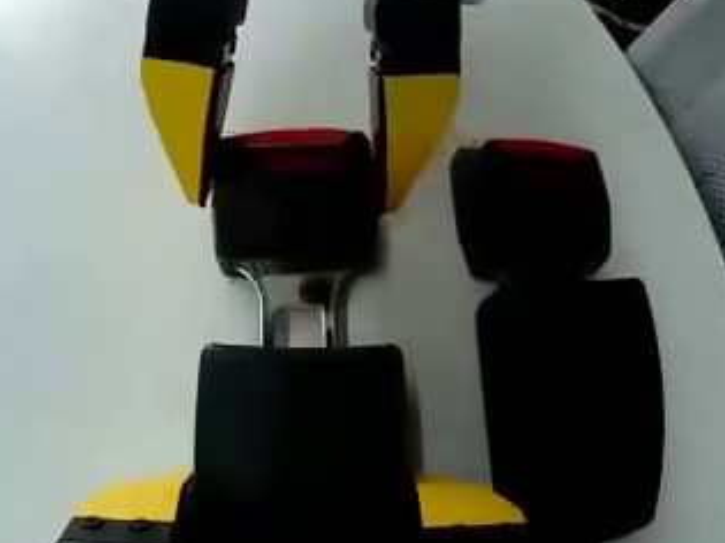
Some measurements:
Seen from the camera, the spot at 199,8 lies at a depth of 10.3 centimeters.
The distance from the camera to the spot at 684,263 is 17.1 centimeters.
The camera is separated from the spot at 714,249 by 17.7 centimeters.
Of the spot at 97,426 and the spot at 693,74, the camera is farther from the spot at 693,74.
